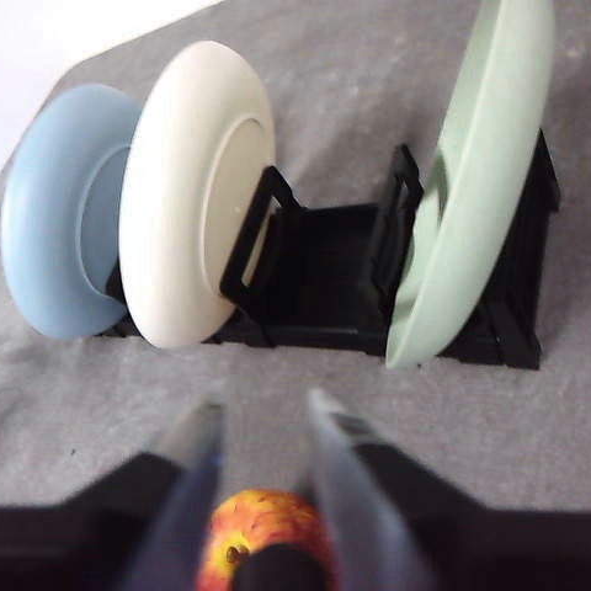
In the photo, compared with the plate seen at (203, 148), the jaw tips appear lower.
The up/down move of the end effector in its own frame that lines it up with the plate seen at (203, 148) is 4 cm up.
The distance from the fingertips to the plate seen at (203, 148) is 21 cm.
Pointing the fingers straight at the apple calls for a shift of 1 cm left and 13 cm down.
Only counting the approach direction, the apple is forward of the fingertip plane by 11 cm.
